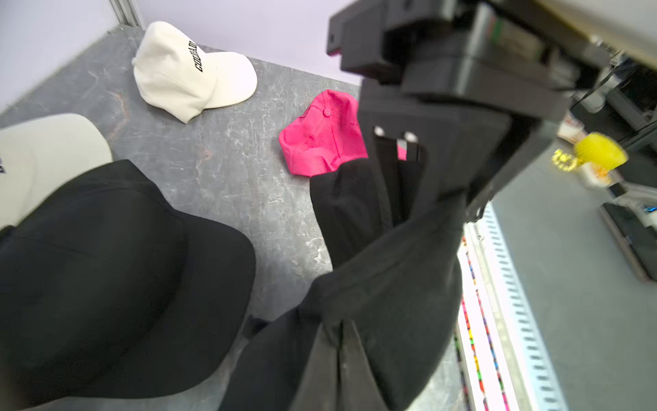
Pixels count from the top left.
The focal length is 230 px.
Prompt: Give me the depth of the point at (x=159, y=390). Answer in inches. Digits only.
Response: 8.9

Prompt: Give me the depth of the point at (x=458, y=288). Answer in inches. Digits only.
Response: 3.8

Prompt: Give me the depth of the point at (x=177, y=356). Answer in inches. Digits only.
Response: 9.4

Prompt: Give me the depth of the point at (x=562, y=372). Answer in inches. Digits only.
Response: 12.7

Prompt: Give me the depth of the point at (x=562, y=195). Answer in inches. Digits only.
Response: 20.9

Prompt: Give me the depth of the point at (x=594, y=195). Answer in inches. Digits only.
Response: 21.9

Prompt: How far into the scene is the point at (x=239, y=162), counting from the camera (inches)? Digits only.
Response: 15.4

